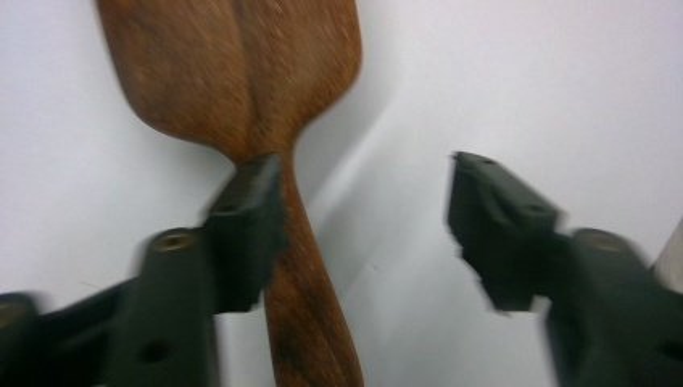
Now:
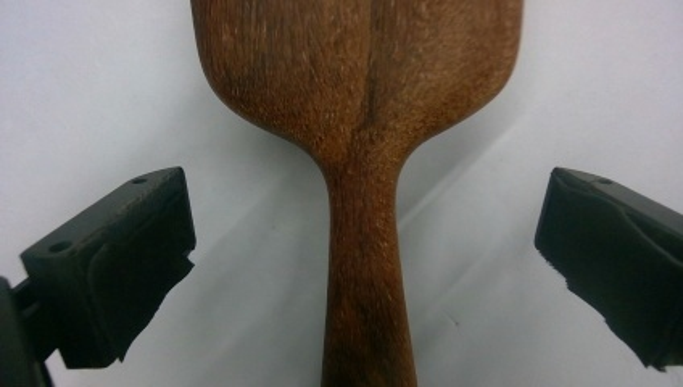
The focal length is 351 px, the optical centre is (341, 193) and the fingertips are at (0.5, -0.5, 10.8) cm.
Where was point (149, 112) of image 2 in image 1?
[92, 147]
